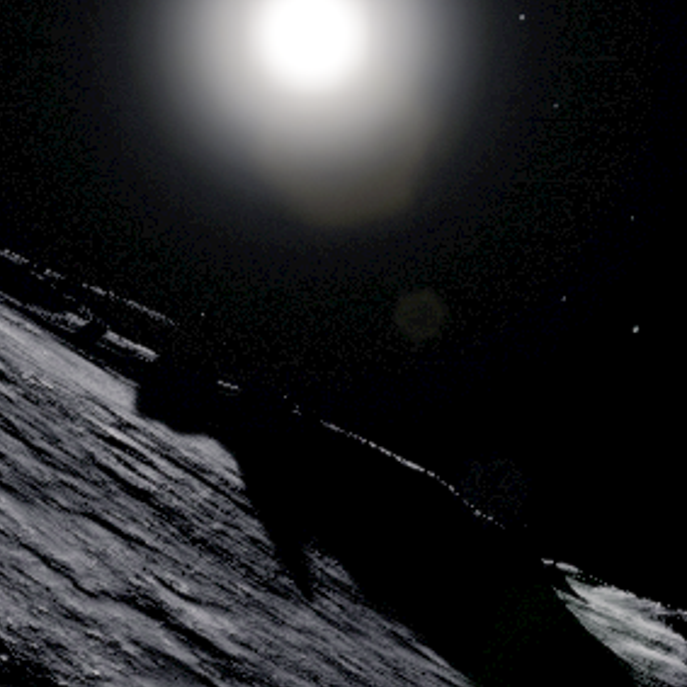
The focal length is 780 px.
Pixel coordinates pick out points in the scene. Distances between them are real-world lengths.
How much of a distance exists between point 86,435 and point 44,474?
15.6 feet

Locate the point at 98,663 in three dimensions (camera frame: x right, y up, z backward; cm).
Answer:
(-239, -326, -800)

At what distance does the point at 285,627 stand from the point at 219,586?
1.26m

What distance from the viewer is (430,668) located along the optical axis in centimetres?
1563

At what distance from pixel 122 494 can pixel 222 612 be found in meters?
4.19

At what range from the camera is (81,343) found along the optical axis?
3610cm

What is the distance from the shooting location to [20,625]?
7.93 meters

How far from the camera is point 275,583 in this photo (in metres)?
15.1

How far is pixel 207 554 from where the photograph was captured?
14.3m

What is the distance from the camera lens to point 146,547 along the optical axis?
12664 mm

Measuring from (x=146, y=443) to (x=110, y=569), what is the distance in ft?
35.9

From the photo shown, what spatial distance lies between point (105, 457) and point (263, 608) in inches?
225

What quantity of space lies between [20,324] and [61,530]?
2084cm

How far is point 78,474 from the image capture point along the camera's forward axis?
14542 mm

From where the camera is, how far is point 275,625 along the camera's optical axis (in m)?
12.5

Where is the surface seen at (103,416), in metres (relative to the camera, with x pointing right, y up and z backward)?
(-6.18, -2.07, -21.62)

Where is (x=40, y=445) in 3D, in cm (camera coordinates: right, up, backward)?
(-538, -196, -1495)

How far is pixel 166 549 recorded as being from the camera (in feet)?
43.1
